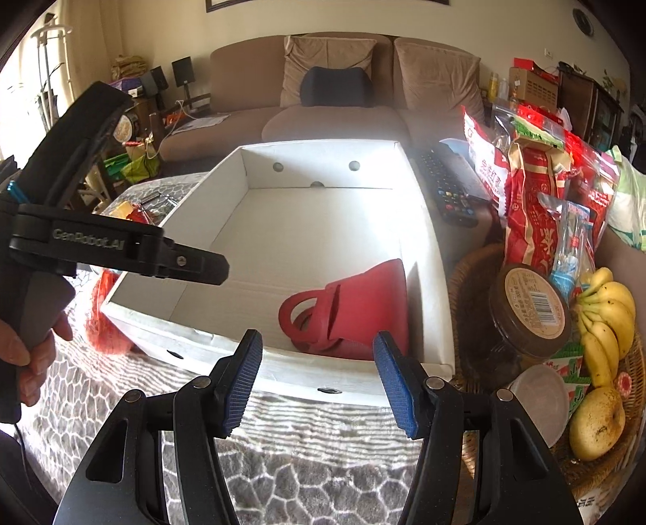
1. Which is nearer to the camera, would you say: the spot at pixel 480,107 or the spot at pixel 340,345?
the spot at pixel 340,345
2. Find the real distance, not the image one, between the spot at pixel 173,103 and the spot at pixel 480,325. A rough figure will do.
85 in
3. Could you check if the spot at pixel 310,71 is closer to the camera than 60 in? True or false?
true
4. For this image, is the camera closer to the spot at pixel 480,325 or not, when compared with the spot at pixel 173,103? True or false?
true
5. Camera-to-spot at pixel 280,86 range? A rough figure will do.
45 in
6. In this image, is the spot at pixel 326,386 over 3 in away from the camera? True or false?
true
